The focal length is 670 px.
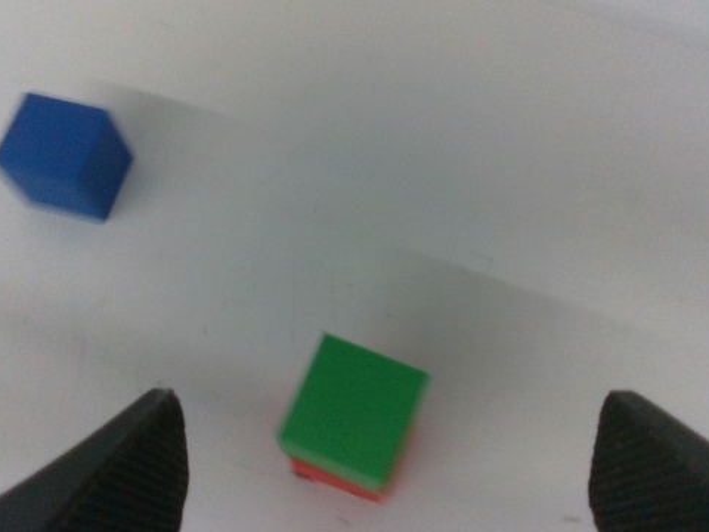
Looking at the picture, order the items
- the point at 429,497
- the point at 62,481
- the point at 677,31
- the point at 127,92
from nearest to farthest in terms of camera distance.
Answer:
the point at 62,481
the point at 429,497
the point at 127,92
the point at 677,31

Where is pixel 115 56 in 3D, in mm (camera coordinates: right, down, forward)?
(-163, -143, 458)

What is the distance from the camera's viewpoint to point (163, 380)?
14.95 inches

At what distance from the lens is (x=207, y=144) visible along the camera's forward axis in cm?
43.6

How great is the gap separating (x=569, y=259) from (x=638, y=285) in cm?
4.5

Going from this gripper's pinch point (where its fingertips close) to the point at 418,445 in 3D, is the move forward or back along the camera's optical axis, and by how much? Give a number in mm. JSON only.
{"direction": "forward", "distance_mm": 254}

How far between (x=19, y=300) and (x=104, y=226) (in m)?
0.06

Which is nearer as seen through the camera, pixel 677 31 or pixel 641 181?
pixel 641 181

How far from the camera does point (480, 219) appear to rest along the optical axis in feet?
1.41

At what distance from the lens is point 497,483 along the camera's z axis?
0.37 meters

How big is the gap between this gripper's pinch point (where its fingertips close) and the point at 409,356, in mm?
274

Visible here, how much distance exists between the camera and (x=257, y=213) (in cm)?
41.8

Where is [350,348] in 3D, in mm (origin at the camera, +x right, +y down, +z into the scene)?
(-2, 35, 283)

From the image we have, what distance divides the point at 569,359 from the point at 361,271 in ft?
0.44

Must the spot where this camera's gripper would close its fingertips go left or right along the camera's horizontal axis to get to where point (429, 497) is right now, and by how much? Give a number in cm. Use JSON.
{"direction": "right", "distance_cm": 3.4}

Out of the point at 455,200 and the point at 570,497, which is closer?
the point at 570,497

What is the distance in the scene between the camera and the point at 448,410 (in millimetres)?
380

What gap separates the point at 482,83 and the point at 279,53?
0.14 meters

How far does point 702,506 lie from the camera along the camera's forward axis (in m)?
0.09

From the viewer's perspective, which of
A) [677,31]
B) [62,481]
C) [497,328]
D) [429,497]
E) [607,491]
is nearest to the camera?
[62,481]

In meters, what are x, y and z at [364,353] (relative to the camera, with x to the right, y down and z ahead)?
(0.004, 0.037, 0.282)

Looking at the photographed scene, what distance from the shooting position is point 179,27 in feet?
1.54

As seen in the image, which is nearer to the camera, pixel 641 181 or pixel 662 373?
pixel 662 373

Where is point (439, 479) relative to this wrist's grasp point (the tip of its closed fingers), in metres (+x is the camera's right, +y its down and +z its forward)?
(0.040, 0.085, 0.248)

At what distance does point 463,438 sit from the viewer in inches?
14.76

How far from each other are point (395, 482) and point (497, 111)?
25.3 centimetres

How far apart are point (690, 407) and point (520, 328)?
0.10 m
